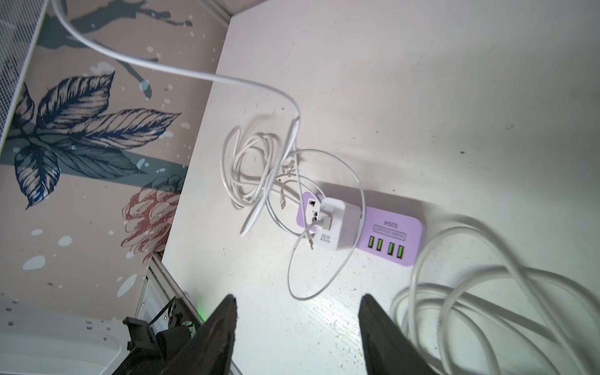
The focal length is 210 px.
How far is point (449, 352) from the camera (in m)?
0.207
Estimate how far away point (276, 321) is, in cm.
33.7
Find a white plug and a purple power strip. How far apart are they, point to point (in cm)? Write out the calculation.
White plug: pixel (338, 212), depth ≈ 21.7 cm
Purple power strip: pixel (394, 228), depth ≈ 22.8 cm
Offset in the image plane ≈ 6.5 cm
Depth offset = 22.8 - 21.7 = 1.1 cm
Distance = √(offset in the image plane² + depth offset²) = √(6.5² + 1.1²) = 6.6 cm
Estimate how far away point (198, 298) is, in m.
0.472
